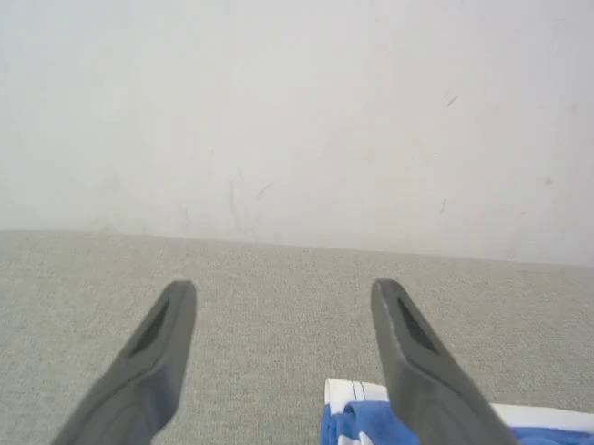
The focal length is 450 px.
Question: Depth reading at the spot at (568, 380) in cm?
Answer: 27.9 cm

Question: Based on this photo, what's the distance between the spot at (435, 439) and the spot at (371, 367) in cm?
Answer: 21.3 cm

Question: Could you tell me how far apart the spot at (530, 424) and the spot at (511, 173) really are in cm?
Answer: 38.0 cm

